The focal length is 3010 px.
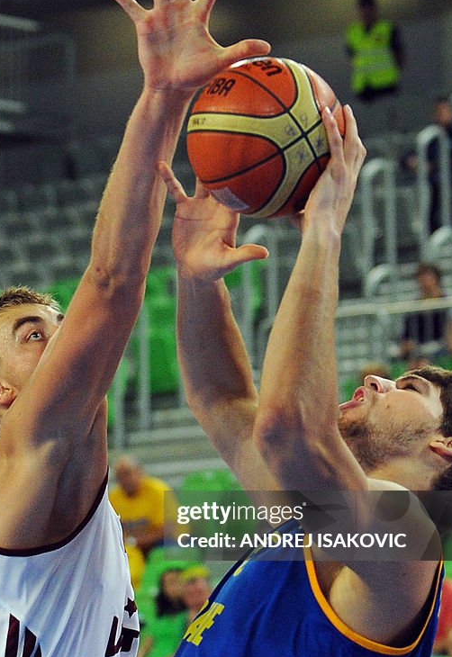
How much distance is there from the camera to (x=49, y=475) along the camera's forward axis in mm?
6417

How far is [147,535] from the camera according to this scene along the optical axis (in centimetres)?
1839

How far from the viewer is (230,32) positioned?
1544 inches

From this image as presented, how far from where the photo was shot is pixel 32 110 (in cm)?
3782

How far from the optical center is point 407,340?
19239 mm

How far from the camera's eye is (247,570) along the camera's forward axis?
706cm

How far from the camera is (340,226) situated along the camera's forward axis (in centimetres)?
642

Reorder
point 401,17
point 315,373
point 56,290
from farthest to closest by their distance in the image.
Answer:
point 401,17 > point 56,290 > point 315,373

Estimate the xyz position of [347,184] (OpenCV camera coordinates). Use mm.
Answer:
(264, -315, 6565)

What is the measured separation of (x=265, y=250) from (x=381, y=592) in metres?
0.78

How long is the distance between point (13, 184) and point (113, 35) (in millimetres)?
3052

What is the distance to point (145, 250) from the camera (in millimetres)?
6397

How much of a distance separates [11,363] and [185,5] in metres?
1.25

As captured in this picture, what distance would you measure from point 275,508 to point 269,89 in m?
1.16

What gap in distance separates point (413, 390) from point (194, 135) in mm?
835

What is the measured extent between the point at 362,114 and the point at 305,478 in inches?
1162

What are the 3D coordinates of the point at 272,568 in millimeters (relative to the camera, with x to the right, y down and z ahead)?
(107, 554, 6942)

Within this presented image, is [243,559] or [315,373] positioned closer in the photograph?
[315,373]

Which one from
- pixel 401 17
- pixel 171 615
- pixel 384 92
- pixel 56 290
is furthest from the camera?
pixel 401 17

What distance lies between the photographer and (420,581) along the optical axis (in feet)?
21.3

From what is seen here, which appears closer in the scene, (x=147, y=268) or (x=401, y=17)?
(x=147, y=268)

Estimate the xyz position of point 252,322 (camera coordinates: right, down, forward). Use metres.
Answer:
(0.19, -0.04, 21.63)

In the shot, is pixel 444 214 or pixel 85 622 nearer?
pixel 85 622
